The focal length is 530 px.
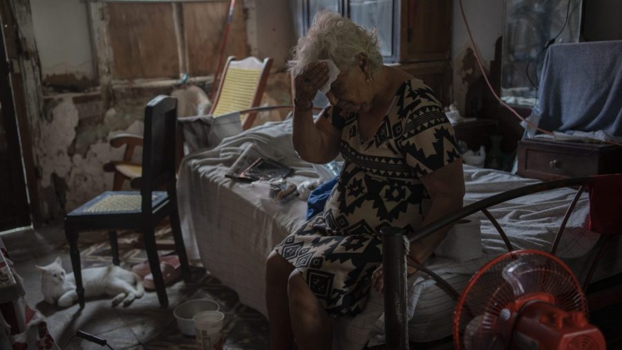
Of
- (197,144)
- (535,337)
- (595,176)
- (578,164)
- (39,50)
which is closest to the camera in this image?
(535,337)

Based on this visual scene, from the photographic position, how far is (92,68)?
409cm

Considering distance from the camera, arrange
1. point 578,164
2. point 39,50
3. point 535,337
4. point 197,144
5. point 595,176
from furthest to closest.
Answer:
point 39,50 > point 197,144 > point 578,164 > point 595,176 > point 535,337

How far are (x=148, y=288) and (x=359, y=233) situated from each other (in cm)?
162

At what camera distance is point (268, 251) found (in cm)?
222

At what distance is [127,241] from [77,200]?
912 mm

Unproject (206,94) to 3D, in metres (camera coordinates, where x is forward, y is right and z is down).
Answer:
(4.50, -0.89, -0.68)

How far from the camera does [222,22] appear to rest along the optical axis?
4.50m

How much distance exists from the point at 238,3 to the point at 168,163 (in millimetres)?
2256

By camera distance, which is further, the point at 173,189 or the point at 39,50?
the point at 39,50

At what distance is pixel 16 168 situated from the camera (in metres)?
3.86

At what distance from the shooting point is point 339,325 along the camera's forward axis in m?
1.54

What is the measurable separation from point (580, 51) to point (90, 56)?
11.0 feet

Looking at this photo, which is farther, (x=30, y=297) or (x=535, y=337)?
(x=30, y=297)

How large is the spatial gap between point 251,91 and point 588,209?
2.50 meters

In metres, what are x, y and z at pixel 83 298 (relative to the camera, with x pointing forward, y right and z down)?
(2.66, -1.14, 0.62)

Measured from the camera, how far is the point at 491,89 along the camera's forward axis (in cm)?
327

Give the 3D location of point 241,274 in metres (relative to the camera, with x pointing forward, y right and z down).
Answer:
(2.49, -0.33, 0.47)

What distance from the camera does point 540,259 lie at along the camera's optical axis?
1.15 metres

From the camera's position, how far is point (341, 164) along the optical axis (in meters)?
2.68

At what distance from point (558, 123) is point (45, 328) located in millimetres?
2499

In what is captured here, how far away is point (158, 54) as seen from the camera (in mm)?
4305

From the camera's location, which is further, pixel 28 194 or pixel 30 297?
pixel 28 194
